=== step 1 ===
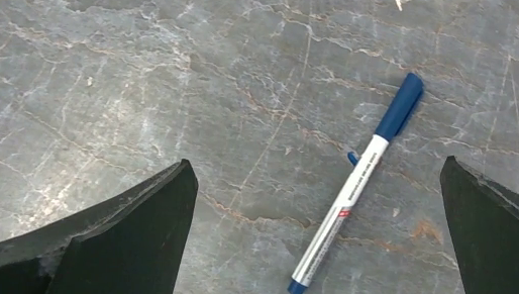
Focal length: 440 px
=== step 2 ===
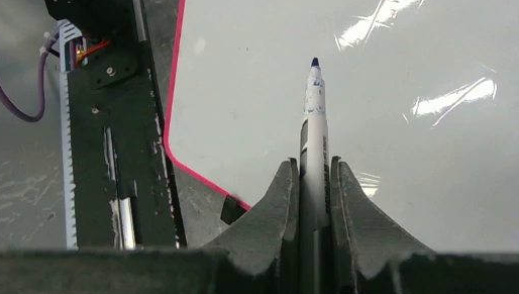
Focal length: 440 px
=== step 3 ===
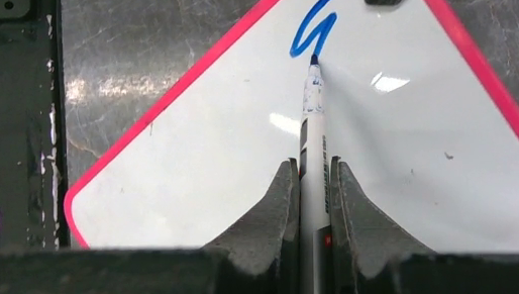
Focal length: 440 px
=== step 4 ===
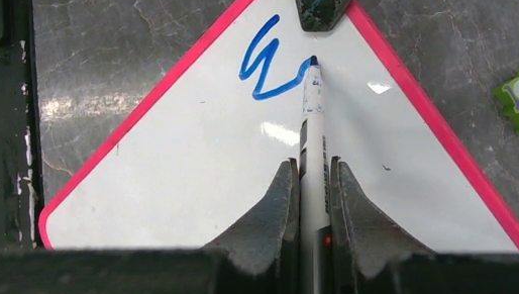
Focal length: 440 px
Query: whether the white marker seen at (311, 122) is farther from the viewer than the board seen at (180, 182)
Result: no
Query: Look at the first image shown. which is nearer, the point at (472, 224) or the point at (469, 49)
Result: Of the two, the point at (472, 224) and the point at (469, 49), the one nearest the camera is the point at (472, 224).
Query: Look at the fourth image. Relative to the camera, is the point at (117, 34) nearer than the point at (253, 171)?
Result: no
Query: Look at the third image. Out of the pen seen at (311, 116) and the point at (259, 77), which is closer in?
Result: Of the pen seen at (311, 116) and the point at (259, 77), nearest the camera position is the pen seen at (311, 116).
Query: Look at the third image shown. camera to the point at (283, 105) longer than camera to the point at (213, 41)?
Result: no
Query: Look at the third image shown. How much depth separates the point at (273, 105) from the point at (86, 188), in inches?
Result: Along the optical axis, the point at (86, 188) is offset behind the point at (273, 105) by 3.6 in.
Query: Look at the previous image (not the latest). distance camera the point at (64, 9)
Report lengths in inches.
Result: The depth of the point at (64, 9) is 14.0 in.
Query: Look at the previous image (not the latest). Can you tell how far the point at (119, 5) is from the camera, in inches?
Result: From the lens, the point at (119, 5) is about 14.0 in away.
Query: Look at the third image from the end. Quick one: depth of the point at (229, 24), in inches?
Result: The distance from the camera to the point at (229, 24) is 14.7 in.
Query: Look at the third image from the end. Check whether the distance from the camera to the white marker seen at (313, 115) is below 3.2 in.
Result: no
